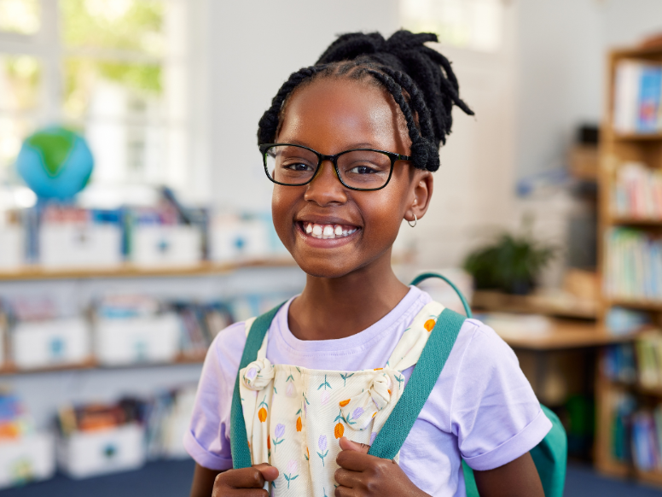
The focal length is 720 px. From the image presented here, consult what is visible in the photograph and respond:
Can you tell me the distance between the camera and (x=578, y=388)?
3.86m

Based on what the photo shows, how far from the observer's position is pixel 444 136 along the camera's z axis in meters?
1.02

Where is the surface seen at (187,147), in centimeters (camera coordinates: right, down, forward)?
(-84, -59, 420)

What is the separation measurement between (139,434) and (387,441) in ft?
9.40

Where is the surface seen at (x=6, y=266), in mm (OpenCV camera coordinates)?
(-1479, 80, 3270)

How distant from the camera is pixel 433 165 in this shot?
928mm

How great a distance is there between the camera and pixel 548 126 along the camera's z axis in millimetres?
5139

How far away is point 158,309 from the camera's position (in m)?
3.62

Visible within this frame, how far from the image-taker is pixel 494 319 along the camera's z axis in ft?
11.6

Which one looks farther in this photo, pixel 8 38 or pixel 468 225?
pixel 468 225

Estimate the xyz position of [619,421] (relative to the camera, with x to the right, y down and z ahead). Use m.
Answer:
(1.42, 0.85, 3.54)

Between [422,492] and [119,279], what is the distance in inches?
119

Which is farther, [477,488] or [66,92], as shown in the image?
[66,92]

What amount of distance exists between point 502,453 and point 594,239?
438cm

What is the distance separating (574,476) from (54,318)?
2.59m

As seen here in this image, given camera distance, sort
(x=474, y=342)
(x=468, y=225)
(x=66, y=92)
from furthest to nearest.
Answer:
(x=468, y=225) → (x=66, y=92) → (x=474, y=342)

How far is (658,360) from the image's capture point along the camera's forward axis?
3449mm

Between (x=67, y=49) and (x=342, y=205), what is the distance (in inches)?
135

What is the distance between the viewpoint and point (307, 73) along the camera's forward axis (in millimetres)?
922

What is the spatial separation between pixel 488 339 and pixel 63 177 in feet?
9.15

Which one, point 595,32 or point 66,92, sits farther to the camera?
point 595,32

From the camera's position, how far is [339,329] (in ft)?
3.10

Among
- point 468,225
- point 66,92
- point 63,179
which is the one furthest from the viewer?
point 468,225
